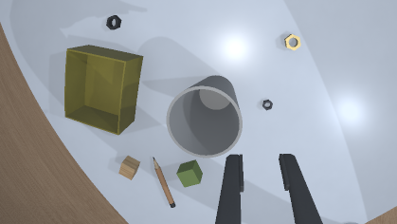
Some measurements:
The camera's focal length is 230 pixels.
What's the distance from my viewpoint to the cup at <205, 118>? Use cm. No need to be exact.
31 centimeters
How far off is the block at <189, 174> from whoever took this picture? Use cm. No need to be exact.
35 centimeters
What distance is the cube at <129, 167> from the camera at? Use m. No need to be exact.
0.37 meters
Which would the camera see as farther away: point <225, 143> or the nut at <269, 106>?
the nut at <269, 106>
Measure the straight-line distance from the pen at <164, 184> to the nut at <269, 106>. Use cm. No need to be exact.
22 centimeters
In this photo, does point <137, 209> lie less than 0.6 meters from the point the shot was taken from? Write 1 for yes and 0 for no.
1
